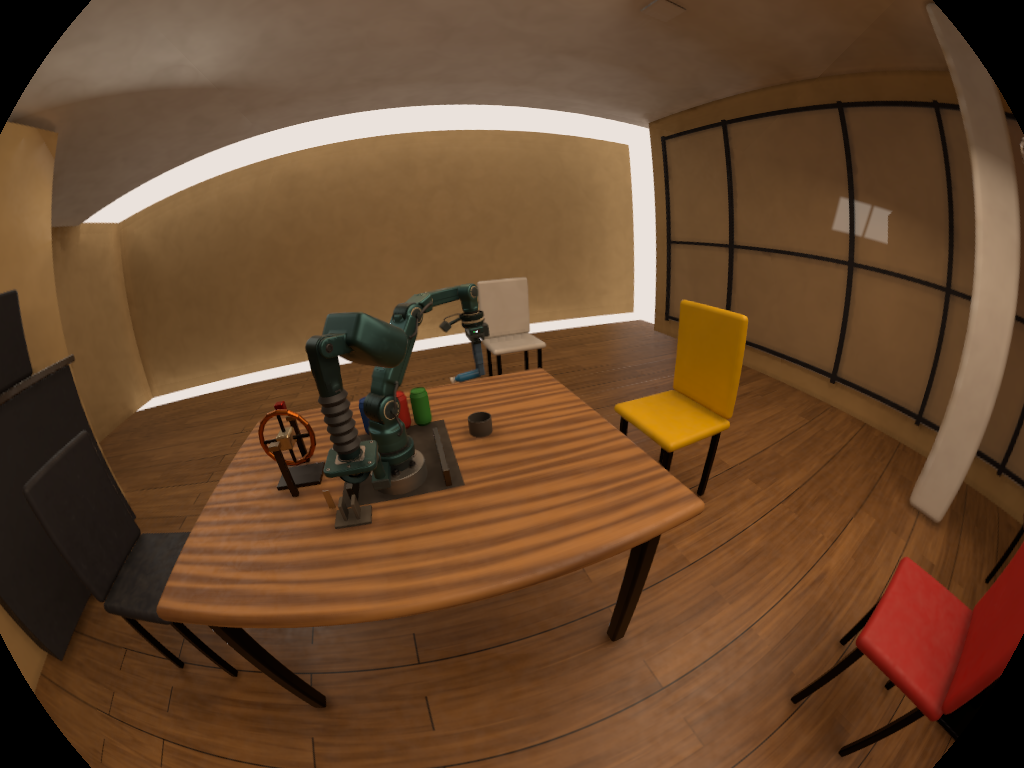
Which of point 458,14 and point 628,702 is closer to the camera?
point 628,702

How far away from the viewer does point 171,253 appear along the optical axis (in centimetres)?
322.2

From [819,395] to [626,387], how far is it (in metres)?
2.077

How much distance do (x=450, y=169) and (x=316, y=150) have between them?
81.83 inches

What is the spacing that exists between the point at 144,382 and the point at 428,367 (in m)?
5.516

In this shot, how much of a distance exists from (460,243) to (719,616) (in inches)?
203.48

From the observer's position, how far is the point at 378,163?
4000 millimetres

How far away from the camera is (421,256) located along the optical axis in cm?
472.3

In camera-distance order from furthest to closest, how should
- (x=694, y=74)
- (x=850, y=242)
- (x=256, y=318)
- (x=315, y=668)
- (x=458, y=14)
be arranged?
1. (x=256, y=318)
2. (x=694, y=74)
3. (x=850, y=242)
4. (x=458, y=14)
5. (x=315, y=668)

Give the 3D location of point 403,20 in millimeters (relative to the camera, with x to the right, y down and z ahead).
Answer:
(-781, -2617, 1373)

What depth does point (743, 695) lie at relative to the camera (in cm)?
62.4

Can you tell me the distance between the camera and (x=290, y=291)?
13.904 feet

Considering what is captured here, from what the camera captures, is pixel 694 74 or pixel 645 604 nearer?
pixel 645 604

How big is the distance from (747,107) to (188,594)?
5.042 meters

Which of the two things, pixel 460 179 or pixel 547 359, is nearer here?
pixel 547 359

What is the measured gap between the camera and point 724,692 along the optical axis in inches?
26.13

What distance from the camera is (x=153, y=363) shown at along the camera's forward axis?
3.607 metres

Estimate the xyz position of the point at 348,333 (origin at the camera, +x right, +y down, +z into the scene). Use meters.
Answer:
(-0.167, -0.051, 0.320)

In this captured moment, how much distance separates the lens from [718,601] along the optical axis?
3.373 ft

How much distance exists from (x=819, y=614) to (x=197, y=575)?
2092mm

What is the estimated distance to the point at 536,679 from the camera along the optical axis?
866 millimetres

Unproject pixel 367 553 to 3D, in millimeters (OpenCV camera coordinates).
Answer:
(-294, 345, 597)

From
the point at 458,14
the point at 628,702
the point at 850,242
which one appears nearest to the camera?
the point at 628,702
